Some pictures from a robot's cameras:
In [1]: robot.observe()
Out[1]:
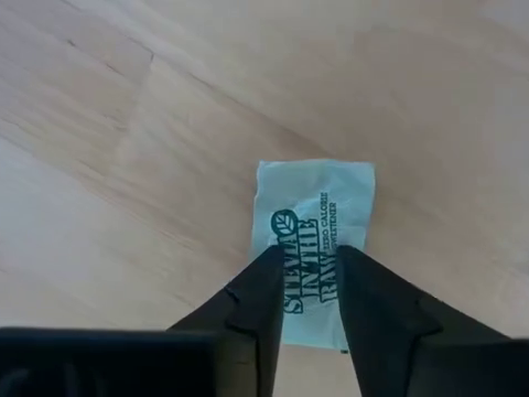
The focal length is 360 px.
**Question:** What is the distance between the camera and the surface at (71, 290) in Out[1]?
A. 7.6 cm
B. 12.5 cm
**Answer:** B

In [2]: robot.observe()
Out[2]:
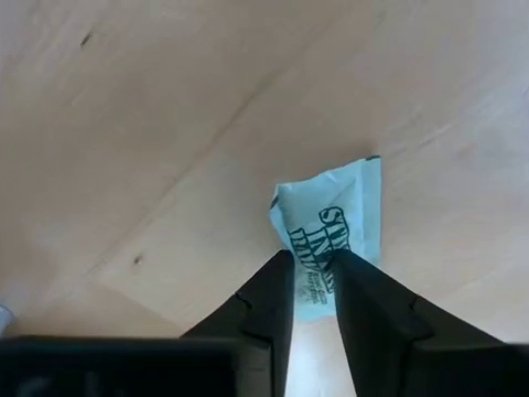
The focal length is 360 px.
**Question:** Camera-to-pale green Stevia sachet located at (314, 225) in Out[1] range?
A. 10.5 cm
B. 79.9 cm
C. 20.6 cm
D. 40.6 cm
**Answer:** A

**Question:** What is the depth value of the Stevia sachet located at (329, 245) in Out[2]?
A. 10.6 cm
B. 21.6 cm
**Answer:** A

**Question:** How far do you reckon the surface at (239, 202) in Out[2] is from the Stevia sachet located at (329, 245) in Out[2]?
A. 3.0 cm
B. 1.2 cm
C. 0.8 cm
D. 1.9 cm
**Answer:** A

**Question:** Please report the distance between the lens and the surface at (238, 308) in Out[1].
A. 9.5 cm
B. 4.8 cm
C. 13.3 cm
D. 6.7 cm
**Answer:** D

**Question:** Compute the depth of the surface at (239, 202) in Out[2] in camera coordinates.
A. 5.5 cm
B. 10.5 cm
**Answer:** B

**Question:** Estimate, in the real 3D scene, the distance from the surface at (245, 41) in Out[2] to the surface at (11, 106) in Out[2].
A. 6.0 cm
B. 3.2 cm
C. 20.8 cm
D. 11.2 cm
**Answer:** A

